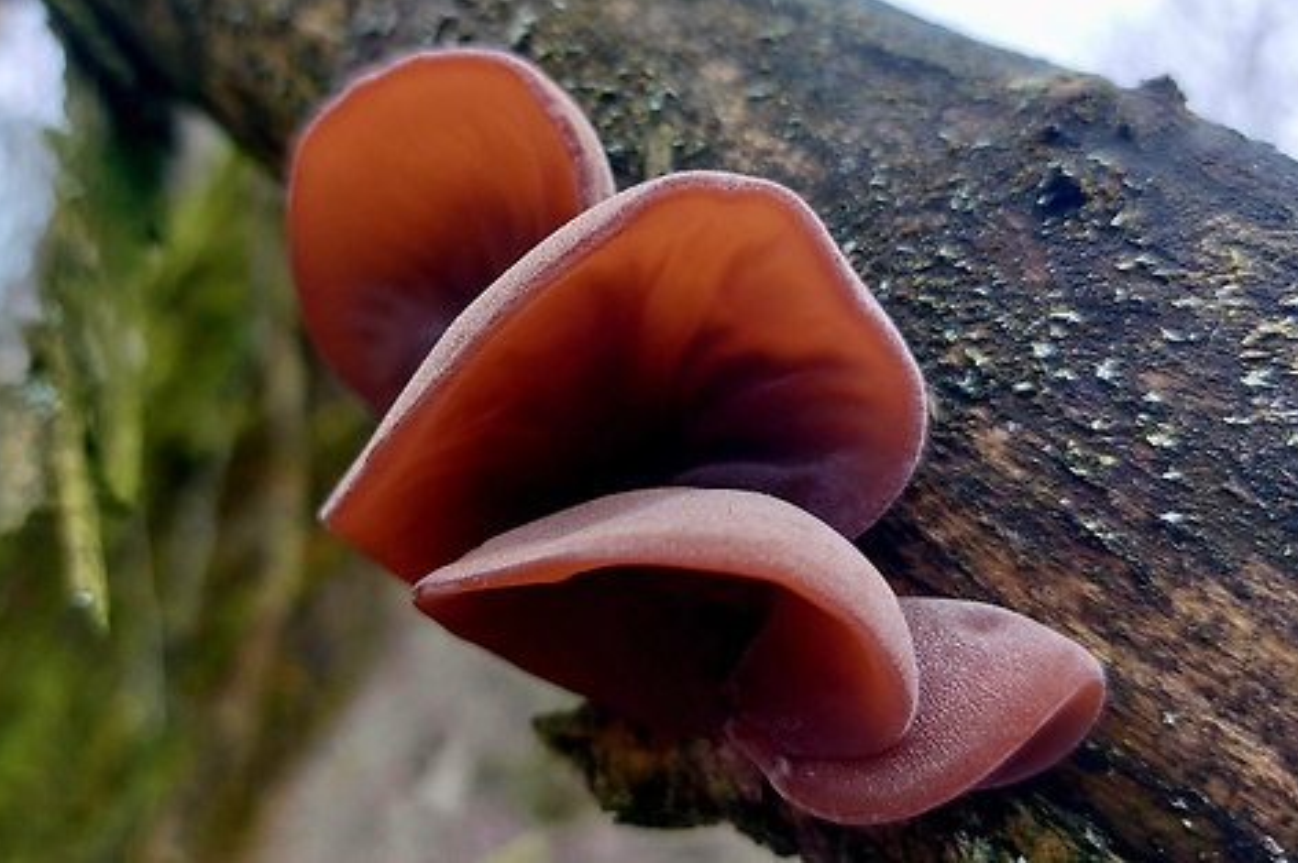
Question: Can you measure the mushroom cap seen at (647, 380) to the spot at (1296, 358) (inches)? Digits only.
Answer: 2.2

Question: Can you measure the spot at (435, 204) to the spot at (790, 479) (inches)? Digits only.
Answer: 1.9

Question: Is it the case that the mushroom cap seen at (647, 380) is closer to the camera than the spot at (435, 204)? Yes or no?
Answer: yes

